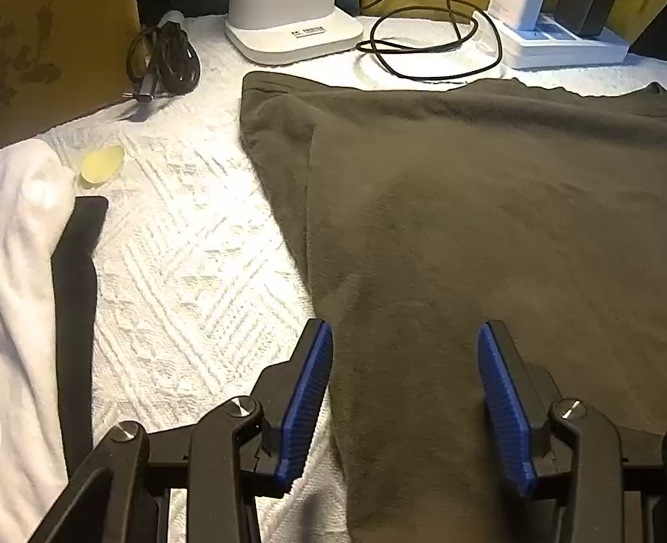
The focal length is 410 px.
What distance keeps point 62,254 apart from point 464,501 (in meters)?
0.193

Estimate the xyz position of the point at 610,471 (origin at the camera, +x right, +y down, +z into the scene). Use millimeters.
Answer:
(47, 38, 54)

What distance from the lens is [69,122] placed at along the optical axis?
0.228 meters

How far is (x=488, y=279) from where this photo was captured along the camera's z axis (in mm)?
156

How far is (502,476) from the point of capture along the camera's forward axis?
119mm

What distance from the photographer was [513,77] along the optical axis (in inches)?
10.14

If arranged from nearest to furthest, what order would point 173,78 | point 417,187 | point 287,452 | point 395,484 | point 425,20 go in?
point 287,452 < point 395,484 < point 417,187 < point 173,78 < point 425,20

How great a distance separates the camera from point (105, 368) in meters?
0.149

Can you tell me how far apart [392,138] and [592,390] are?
6.12 inches

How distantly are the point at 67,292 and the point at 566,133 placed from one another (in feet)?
0.973

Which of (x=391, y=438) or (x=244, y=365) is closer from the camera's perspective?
(x=391, y=438)

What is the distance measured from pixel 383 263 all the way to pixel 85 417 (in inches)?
5.52

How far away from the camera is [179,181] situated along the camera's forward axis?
7.99 inches

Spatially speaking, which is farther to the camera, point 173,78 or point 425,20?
point 425,20

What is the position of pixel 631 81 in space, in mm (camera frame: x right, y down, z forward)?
(302, -193, 300)

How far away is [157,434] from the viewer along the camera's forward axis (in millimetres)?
83

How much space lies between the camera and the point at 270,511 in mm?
125

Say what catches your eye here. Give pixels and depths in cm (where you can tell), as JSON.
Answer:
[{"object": "dark olive-brown garment", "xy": [541, 222], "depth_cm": 17.4}, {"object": "black strip", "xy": [75, 307], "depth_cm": 15.5}, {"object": "cardboard box", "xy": [16, 58]}]
